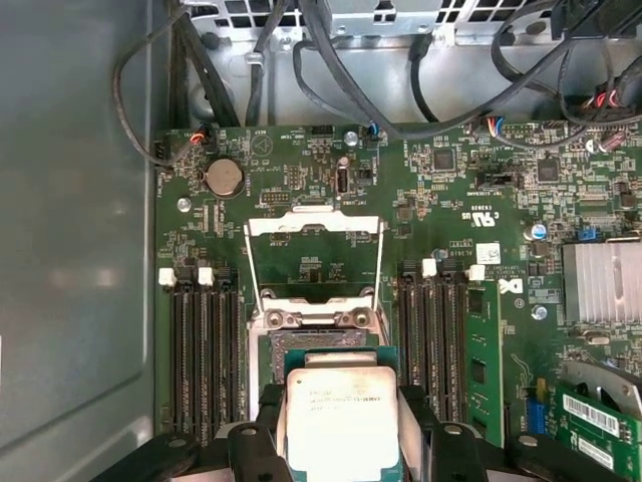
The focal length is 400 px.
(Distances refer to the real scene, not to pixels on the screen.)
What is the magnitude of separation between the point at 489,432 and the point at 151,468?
6.23 inches

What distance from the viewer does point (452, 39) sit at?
0.241 meters

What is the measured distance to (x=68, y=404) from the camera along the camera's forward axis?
5.88 inches

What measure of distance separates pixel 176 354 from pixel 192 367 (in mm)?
11

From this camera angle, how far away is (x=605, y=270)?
20.5 cm

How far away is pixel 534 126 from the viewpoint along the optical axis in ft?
0.732

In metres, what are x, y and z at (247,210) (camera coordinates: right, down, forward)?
(-0.040, -0.020, 0.223)

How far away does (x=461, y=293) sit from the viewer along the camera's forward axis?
0.688ft

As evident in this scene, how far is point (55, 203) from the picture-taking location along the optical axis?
14.5 cm

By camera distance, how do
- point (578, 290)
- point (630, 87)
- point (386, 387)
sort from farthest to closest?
point (630, 87), point (578, 290), point (386, 387)

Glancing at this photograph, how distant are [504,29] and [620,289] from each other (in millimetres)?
156

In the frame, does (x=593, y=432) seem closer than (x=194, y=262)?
Yes

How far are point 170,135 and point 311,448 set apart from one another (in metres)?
0.178

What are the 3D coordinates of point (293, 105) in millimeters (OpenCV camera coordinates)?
(-15, -85, 241)

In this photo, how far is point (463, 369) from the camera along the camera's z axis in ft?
0.685

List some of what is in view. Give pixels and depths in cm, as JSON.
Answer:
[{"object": "cpu cover", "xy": [313, 224], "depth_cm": 22.1}, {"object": "finned heatsink", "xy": [602, 282], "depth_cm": 20.5}, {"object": "coin battery", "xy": [223, 178], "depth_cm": 21.8}]

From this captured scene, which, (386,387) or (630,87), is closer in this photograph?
(386,387)

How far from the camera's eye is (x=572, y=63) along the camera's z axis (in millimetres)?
230
